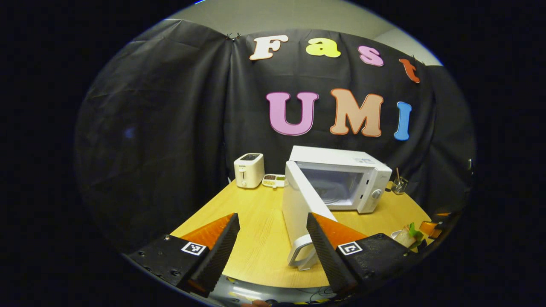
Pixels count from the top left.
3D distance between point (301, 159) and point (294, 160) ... 3.2cm
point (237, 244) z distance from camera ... 33.9cm
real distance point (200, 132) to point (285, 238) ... 74.9cm
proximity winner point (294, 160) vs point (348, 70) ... point (294, 160)
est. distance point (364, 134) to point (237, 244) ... 90.8cm
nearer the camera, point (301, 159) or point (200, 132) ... point (301, 159)
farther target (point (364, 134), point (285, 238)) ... point (364, 134)
